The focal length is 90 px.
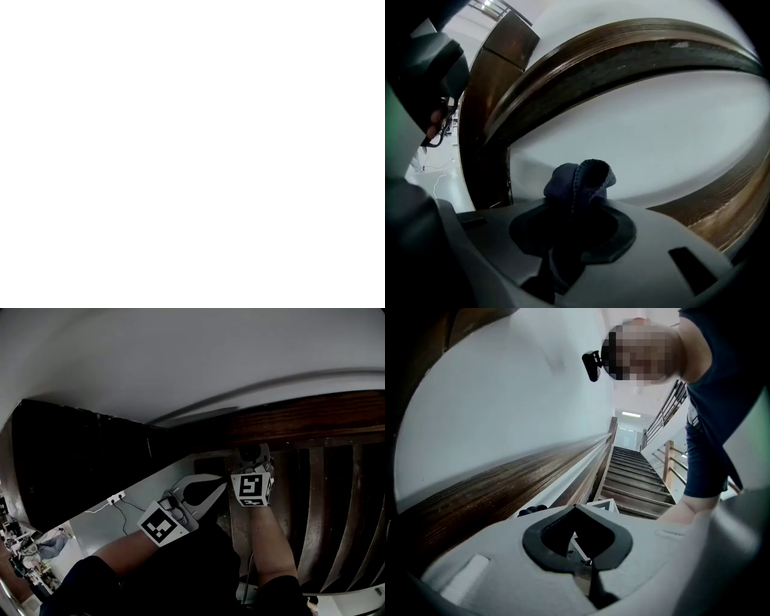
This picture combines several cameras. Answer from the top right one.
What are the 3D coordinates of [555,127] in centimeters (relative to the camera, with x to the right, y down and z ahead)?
(-4.3, -4.8, 17.4)

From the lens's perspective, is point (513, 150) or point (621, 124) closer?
point (621, 124)

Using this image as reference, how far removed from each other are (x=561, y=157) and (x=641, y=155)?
13.8cm

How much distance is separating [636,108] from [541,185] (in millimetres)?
245

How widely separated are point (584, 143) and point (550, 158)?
82 millimetres

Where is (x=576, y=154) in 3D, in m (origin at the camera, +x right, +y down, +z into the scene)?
(-0.002, 0.004, 0.163)

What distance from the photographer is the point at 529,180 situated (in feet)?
0.718

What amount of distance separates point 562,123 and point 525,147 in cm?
12.2

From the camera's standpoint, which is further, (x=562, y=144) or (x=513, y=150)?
(x=513, y=150)

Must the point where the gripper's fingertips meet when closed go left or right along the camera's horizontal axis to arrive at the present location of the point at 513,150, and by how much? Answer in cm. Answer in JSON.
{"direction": "left", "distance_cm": 17.8}

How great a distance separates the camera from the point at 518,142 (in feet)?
0.728

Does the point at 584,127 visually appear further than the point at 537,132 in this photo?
No

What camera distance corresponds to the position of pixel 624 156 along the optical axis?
0.132m

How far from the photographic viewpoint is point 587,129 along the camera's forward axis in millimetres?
151

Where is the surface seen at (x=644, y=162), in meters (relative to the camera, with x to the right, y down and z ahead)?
(0.103, 0.016, 0.121)

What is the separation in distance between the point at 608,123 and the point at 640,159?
75 millimetres

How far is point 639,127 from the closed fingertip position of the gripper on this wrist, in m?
0.135

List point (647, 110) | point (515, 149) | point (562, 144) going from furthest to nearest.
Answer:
1. point (515, 149)
2. point (562, 144)
3. point (647, 110)

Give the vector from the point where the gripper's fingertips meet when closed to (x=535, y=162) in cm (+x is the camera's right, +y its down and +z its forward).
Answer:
(-9.1, -2.7, 9.7)

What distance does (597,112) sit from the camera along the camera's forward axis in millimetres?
141

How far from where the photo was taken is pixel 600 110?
139 millimetres

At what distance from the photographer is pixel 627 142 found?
0.421 ft

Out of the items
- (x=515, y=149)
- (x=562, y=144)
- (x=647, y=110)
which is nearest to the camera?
(x=647, y=110)

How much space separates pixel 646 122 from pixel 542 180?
0.230m

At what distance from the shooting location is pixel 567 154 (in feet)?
0.556

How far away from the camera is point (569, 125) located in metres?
0.163
